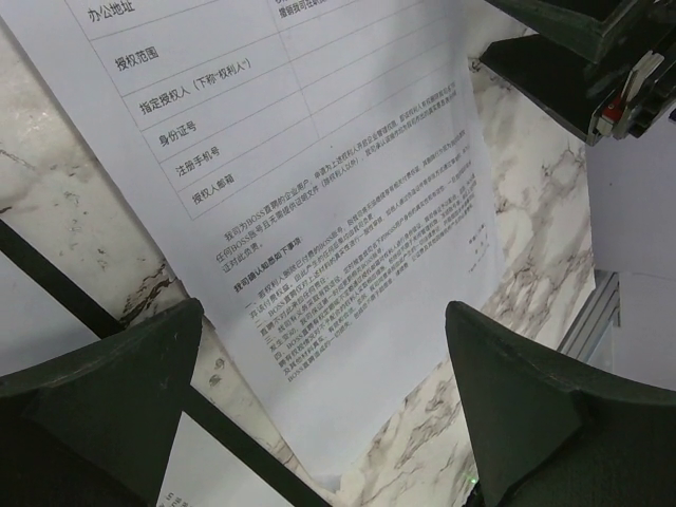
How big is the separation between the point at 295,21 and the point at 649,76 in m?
0.139

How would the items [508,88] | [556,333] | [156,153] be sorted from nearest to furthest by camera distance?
1. [156,153]
2. [508,88]
3. [556,333]

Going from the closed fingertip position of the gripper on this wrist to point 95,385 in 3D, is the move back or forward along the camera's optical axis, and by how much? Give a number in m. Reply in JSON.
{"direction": "back", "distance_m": 0.064}

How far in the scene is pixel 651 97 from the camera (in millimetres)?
167

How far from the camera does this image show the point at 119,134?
0.130 m

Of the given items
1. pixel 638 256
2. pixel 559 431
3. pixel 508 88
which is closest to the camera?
pixel 559 431

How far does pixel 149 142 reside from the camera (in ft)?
0.448

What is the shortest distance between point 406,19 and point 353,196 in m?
0.094

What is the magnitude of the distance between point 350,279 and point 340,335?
29 mm

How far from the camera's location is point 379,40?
197mm

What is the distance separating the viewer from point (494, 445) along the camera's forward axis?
10.4cm

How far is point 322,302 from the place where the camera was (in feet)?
0.655

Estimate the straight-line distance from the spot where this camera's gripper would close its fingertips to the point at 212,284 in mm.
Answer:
45

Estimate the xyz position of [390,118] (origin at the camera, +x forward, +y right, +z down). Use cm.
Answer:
(21.1, 2.5, -7.1)

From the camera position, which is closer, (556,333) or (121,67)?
(121,67)

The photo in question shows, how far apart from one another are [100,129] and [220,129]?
4.0cm

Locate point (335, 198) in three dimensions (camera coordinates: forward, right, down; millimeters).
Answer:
(194, -3, -28)

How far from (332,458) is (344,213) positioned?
5.20 inches

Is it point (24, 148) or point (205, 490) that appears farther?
point (205, 490)

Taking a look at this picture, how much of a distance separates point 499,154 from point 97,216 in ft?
0.828

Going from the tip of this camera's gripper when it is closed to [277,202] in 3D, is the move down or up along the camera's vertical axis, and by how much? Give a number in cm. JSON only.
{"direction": "up", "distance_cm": 4.2}

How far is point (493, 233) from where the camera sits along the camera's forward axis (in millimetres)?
301

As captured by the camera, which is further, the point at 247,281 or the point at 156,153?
the point at 247,281

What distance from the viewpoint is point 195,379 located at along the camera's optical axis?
16.2cm

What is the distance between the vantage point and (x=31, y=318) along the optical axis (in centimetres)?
12.1

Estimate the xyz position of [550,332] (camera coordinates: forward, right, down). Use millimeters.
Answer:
(408, 208, 73)

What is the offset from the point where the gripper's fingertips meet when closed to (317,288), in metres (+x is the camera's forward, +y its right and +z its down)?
(0.047, -0.005, -0.005)
